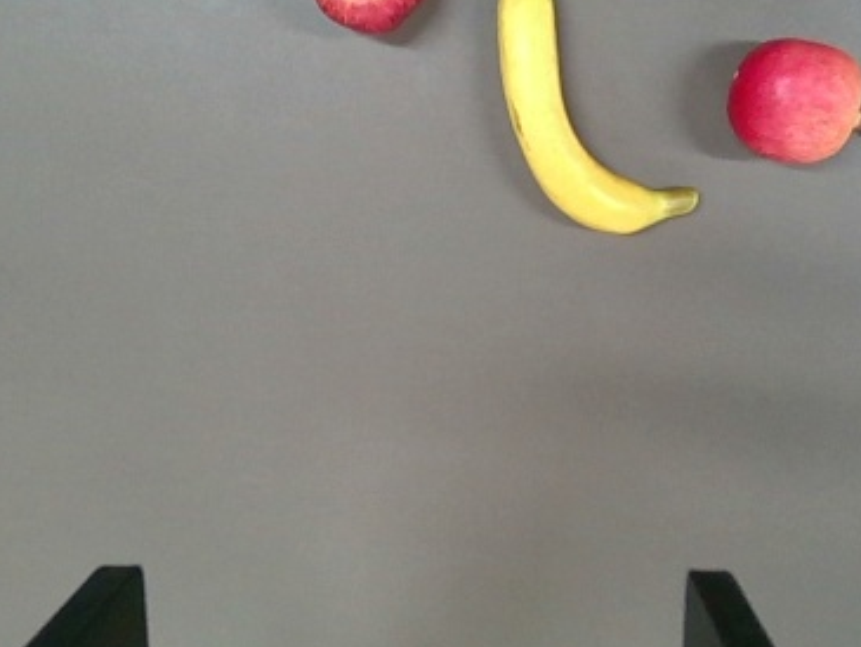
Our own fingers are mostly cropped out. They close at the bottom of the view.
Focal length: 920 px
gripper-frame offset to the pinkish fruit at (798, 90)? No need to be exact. 20 cm to the right, then 13 cm up, then 38 cm forward.
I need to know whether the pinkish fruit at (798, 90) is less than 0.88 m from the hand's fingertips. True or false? True.
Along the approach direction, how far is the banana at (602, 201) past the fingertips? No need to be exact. 42 cm.
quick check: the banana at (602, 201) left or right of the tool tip Right.
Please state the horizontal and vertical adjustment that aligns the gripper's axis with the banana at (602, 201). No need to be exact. 9 cm to the right, then 7 cm up.
